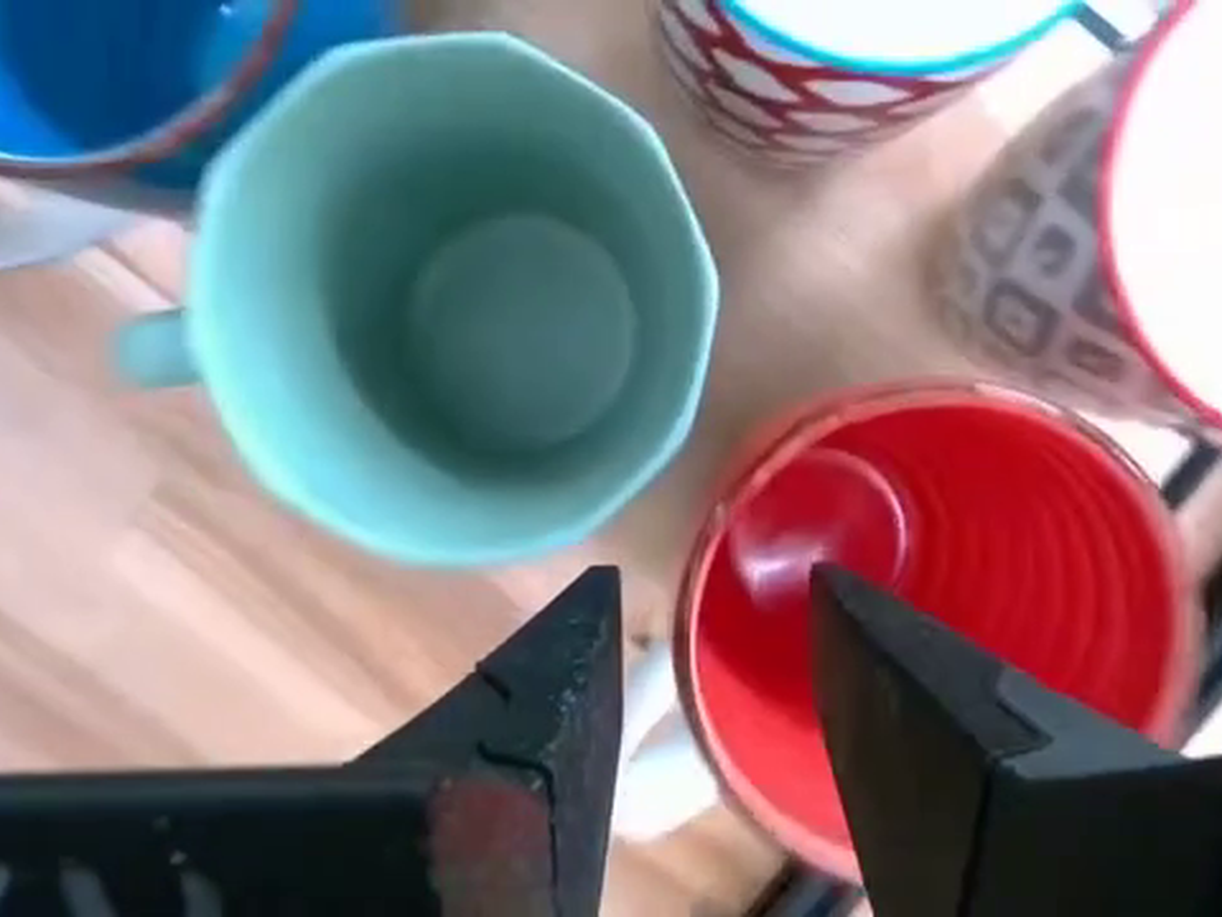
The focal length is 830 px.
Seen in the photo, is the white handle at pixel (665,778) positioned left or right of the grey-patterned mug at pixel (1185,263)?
left

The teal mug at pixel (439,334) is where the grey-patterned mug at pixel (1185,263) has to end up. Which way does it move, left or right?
left

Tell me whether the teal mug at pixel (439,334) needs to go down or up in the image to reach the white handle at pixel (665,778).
down

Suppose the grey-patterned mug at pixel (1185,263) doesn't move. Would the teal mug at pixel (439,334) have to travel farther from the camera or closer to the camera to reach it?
closer

